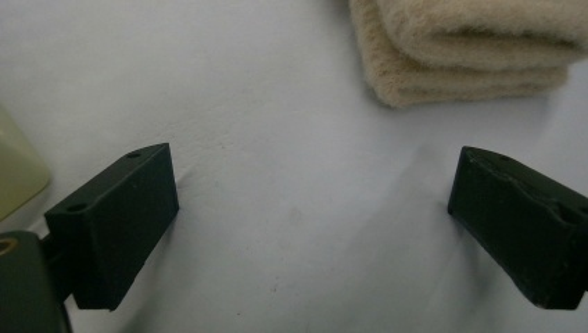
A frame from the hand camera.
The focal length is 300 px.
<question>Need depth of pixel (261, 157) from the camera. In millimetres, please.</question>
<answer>Pixel (261, 157) sits about 106 millimetres away.</answer>
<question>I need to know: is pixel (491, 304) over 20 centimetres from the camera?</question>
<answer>Nope.</answer>
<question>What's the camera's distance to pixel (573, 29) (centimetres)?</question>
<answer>Pixel (573, 29) sits about 8.8 centimetres away.</answer>
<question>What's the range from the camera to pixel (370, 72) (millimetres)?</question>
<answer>108 millimetres, roughly.</answer>
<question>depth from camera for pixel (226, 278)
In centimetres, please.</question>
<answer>Somewhere near 8.9 centimetres.</answer>
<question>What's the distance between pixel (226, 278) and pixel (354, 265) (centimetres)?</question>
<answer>About 3.8 centimetres, straight-line.</answer>
